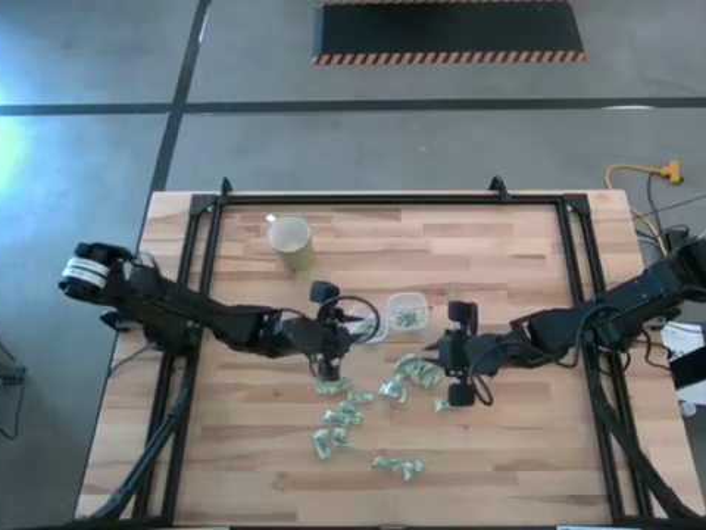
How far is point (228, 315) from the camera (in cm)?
77.8
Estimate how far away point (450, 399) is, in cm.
82.1
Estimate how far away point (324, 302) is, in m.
0.87
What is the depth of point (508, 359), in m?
0.72
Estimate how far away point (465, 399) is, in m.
0.82
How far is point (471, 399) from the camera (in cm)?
83.5
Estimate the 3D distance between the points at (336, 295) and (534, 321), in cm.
35.3
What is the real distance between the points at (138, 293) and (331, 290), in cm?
32.2
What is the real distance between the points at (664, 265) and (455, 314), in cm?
33.9
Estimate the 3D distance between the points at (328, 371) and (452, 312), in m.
0.26
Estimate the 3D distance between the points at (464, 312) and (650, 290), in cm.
30.4
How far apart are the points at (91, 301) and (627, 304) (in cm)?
78.5
